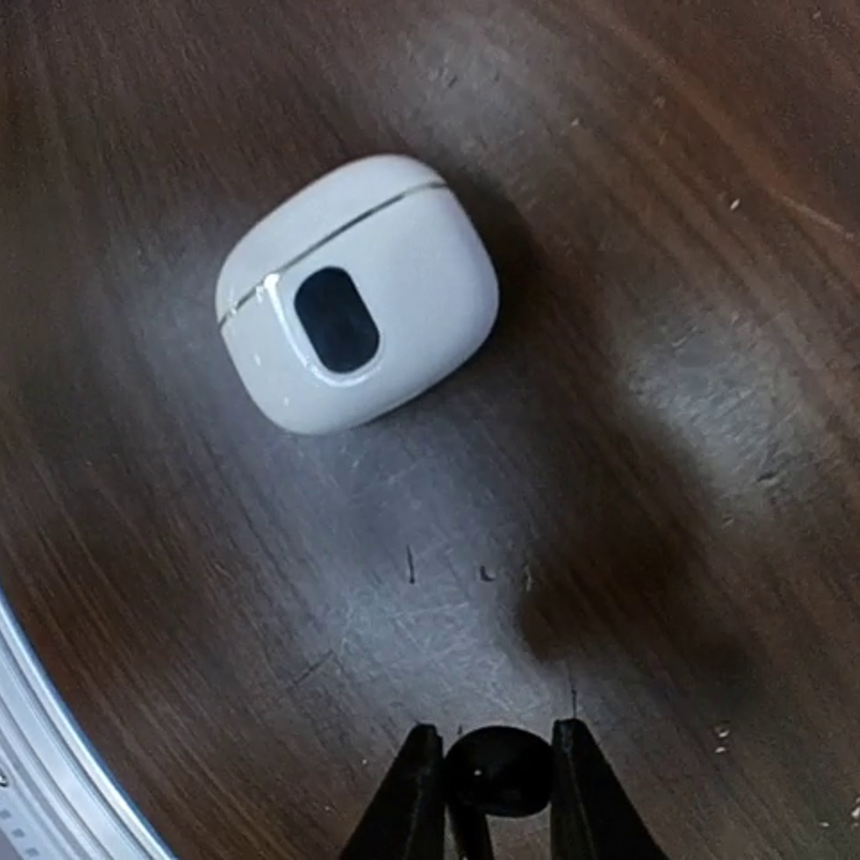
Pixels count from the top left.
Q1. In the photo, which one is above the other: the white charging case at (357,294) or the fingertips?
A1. The white charging case at (357,294)

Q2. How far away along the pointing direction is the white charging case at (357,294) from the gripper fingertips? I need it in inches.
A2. 1.5

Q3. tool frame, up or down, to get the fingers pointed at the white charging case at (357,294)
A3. up

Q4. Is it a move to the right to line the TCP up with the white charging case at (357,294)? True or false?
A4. False

